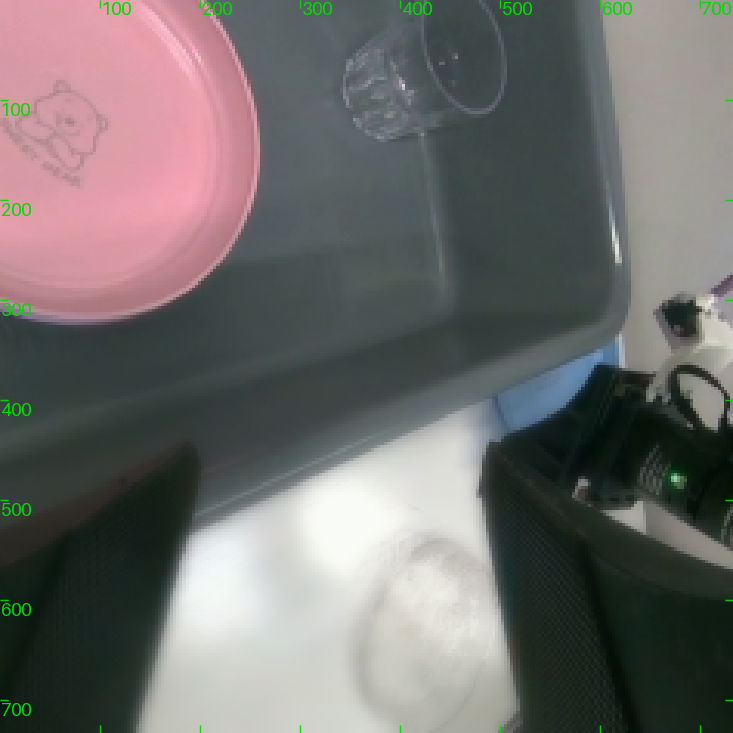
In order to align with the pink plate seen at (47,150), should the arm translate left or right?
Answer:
left
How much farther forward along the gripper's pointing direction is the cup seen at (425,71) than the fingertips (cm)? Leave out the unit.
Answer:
31.9
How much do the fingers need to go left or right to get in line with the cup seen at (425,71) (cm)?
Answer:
4.4 right
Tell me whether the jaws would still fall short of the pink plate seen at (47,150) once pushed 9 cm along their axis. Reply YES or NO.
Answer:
YES
